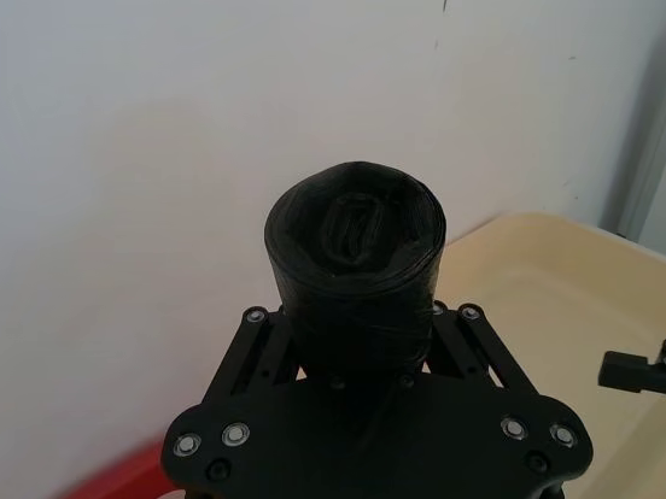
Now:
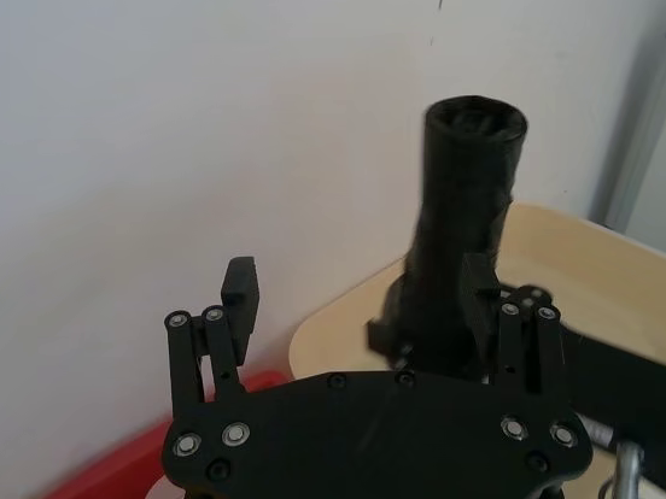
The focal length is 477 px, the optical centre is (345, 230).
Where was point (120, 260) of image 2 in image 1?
[108, 270]
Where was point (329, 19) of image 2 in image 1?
[327, 21]
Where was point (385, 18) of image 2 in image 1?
[386, 20]
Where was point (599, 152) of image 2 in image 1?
[610, 157]
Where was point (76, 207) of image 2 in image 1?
[61, 216]
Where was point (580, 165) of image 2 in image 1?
[591, 171]
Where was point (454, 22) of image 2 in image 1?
[459, 24]
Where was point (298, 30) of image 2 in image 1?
[294, 33]
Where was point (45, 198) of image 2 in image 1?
[27, 206]
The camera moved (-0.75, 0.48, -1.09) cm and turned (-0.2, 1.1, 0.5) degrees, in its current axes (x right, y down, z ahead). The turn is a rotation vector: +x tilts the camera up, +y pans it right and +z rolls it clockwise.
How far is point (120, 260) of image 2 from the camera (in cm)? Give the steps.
Same point in image 1: (108, 270)
Lens distortion: small
Without the rotation = (108, 270) rotated by (0.2, -1.1, -0.5) degrees = (97, 271)
Disparity in x = 97 - 120 = -23 px
Pixels from centre = 97 - 345 = -248 px
Depth = (focal length × move right - pixels from centre × move ahead) / disparity = (477 × (-0.75) - (-248) × (-1.09)) / (-23) = (-357.75 - 270.32) / (-23) = -628.07 / (-23) = 27.3 cm
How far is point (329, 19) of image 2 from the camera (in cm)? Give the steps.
Same point in image 1: (327, 21)
Lens distortion: small
Without the rotation = (327, 21) rotated by (0.2, -1.1, -0.5) degrees = (316, 19)
Disparity in x = 316 - 329 = -13 px
Pixels from centre = 316 - 345 = -29 px
Depth = (focal length × move right - pixels from centre × move ahead) / disparity = (477 × (-0.75) - (-29) × (-1.09)) / (-13) = (-357.75 - 31.61) / (-13) = -389.36 / (-13) = 30.0 cm
